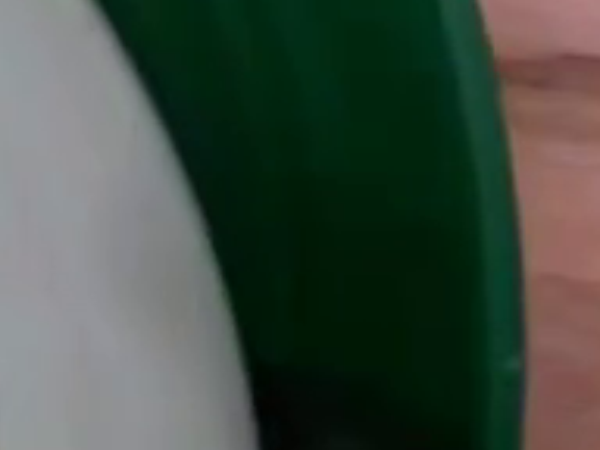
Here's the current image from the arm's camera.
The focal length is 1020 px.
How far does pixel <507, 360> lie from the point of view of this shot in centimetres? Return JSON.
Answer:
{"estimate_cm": 9.8}
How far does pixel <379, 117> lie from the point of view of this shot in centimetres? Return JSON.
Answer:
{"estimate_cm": 9.9}
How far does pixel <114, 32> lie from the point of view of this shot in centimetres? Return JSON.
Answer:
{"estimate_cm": 10.8}
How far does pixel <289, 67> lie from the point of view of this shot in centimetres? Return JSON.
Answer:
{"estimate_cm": 10.2}
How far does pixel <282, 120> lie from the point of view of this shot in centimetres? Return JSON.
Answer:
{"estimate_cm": 10.3}
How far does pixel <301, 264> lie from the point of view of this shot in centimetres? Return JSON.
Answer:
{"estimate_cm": 10.6}
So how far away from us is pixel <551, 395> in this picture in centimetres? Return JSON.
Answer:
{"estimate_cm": 13.1}
